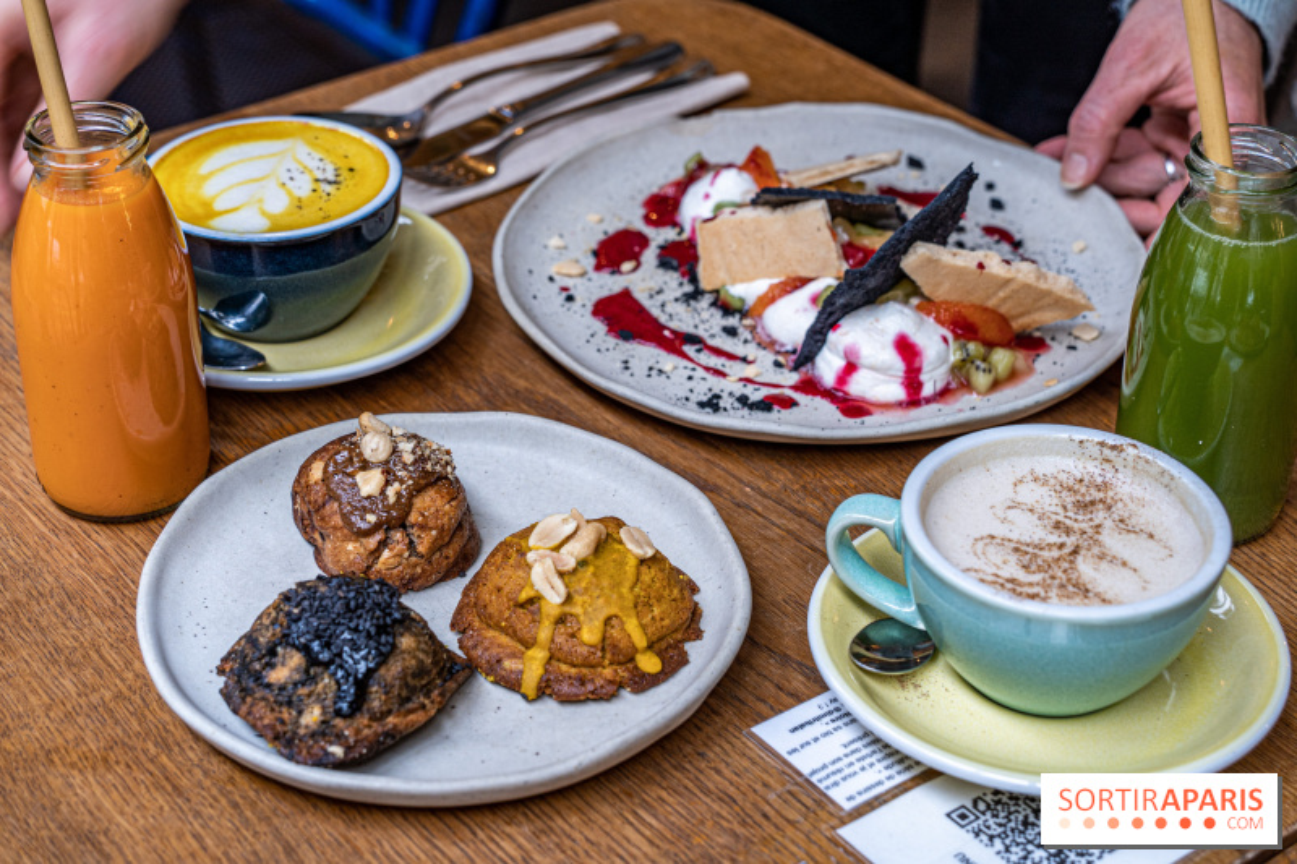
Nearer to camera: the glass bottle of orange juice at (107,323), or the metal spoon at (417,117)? I'd say the glass bottle of orange juice.
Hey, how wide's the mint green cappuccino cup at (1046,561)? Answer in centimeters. It measures about 12.3cm.
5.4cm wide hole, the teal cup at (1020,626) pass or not no
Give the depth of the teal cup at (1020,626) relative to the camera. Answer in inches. I'd estimate 22.8in.
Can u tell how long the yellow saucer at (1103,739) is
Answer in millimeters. I'd guess 144mm.
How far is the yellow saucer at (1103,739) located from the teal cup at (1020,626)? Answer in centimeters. About 6.1cm apart.
